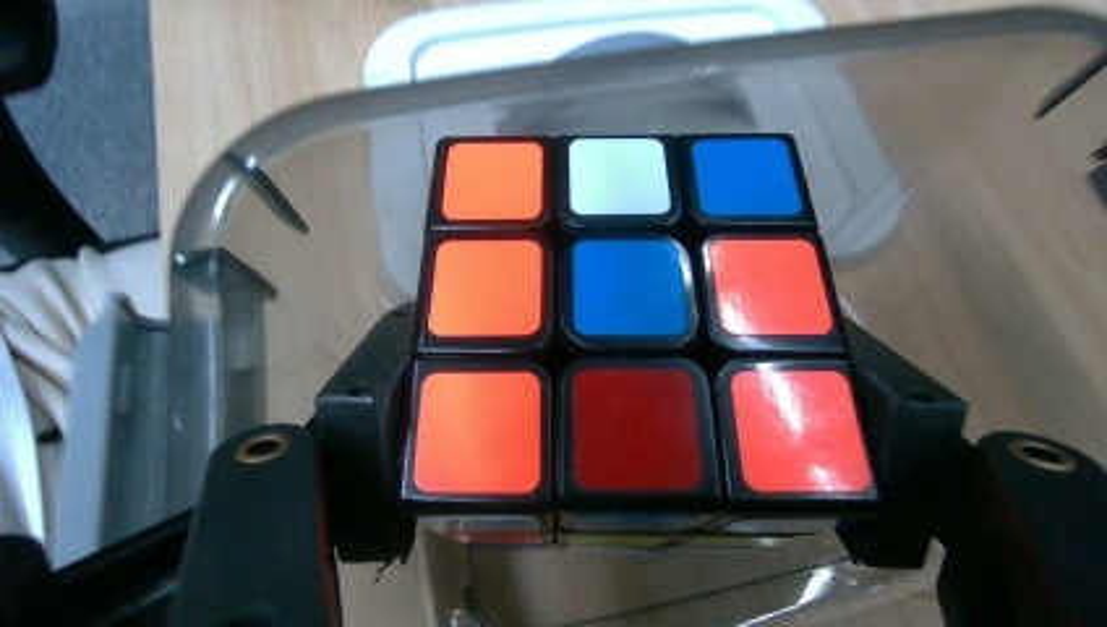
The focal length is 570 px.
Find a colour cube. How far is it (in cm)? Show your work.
Pixel: (635, 411)
Edge pixels: (413, 340), (844, 340)
Span in pixels = 844 − 413 = 431 px
True span ≈ 5.8 cm
Distance = focal length × true span ÷ span in pixels = 570 × 5.8 ÷ 431 = 7.7 cm
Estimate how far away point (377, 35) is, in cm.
29.5
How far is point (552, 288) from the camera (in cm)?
8.0
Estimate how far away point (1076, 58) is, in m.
0.15
